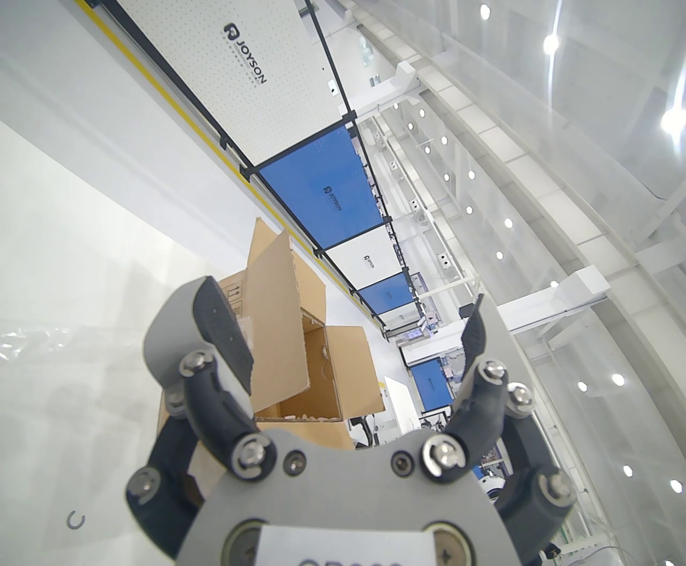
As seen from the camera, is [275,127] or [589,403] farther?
[589,403]

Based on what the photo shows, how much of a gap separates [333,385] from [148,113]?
1983 millimetres

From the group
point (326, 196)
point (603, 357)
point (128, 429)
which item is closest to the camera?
point (128, 429)

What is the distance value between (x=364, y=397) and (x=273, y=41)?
226.2cm

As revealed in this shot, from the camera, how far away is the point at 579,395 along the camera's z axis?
5519 mm

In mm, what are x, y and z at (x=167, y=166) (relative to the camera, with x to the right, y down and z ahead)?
(-1112, -712, 1506)

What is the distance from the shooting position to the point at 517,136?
5.271 meters

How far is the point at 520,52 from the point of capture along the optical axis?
424.2 cm

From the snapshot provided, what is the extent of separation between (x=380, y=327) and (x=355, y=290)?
5.600ft

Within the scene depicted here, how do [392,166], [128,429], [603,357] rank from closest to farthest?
[128,429], [603,357], [392,166]

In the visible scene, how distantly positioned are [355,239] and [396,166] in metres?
4.853

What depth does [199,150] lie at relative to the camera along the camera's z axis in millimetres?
1887

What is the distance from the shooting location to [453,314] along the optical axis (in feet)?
22.323

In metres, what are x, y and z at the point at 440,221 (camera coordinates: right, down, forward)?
(2.606, -1.782, 7.347)

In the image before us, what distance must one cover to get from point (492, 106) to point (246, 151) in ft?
19.225

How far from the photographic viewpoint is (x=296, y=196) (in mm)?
2802

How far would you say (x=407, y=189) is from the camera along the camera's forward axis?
7.282 metres

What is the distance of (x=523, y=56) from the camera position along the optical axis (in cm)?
421.1

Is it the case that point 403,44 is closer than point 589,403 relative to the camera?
No

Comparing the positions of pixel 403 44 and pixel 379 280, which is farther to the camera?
pixel 403 44

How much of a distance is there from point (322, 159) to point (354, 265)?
188.6cm

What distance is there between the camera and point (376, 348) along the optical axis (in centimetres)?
490.4

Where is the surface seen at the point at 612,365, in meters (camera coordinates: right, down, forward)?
(5.332, 1.688, 4.818)
